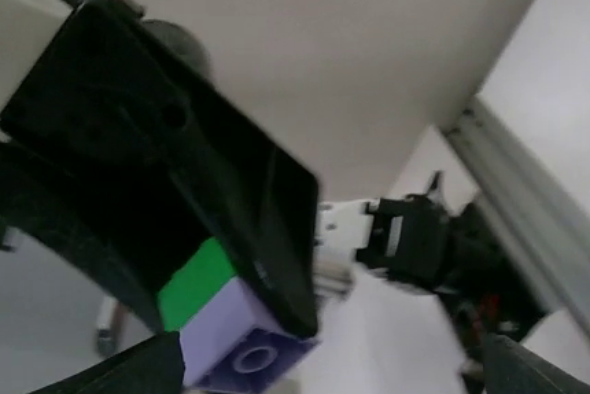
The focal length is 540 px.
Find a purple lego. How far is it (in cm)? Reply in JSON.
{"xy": [238, 352], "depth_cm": 16.3}
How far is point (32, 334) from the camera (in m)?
2.647
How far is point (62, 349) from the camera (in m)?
2.717
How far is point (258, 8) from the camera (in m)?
0.645
